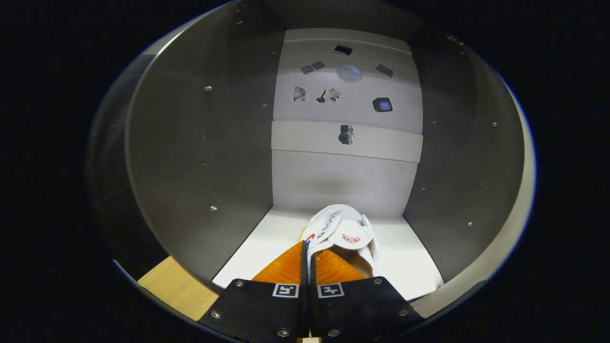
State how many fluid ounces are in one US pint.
One US pint contains 16 US fluid ounces.
The back panel at (343, 181) vs the cabinet at (200, 157): is the first one nearer the camera? Return a boolean.
false
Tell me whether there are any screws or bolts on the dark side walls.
Yes, several small metal fasteners are visible on the dark walls.
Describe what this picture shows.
A gripper with orange fingers holds a white item with printed lettering inside a dark-walled enclosure, with a pale panel bearing small dark shapes behind it.
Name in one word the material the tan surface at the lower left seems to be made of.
Wood
distance from the back panel at (343, 181) to the point at (267, 238)? A rough figure will do.
8 inches
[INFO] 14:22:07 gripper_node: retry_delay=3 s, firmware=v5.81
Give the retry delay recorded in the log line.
3 s
Estimate the distance between the camera and the surface at (234, 79). A rough figure will do.
6 inches
I want to know how far the point at (267, 238) is from the camera. A rough figure will do.
10 inches
